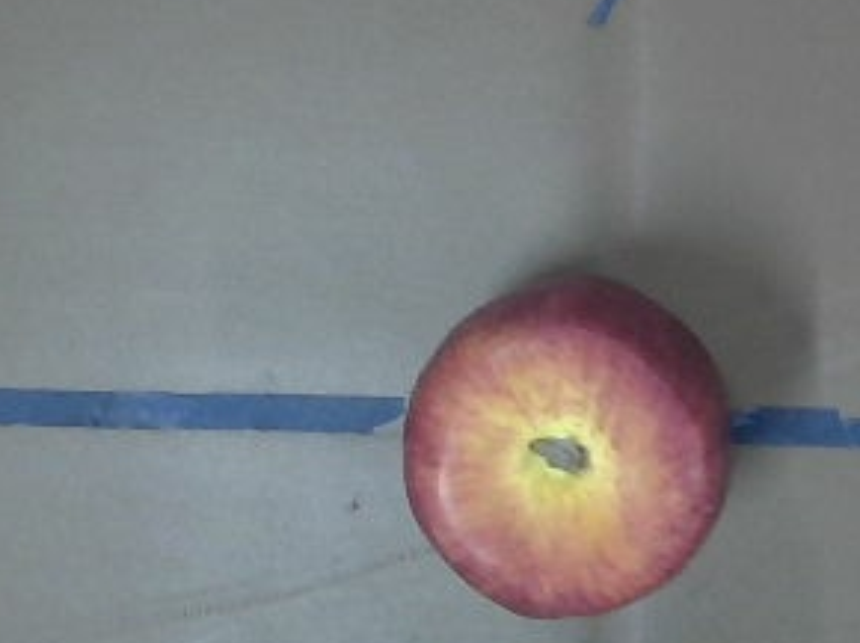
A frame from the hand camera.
Please work out how wide the apple near (564,428) is.
a. 3 in b. 5 in
a

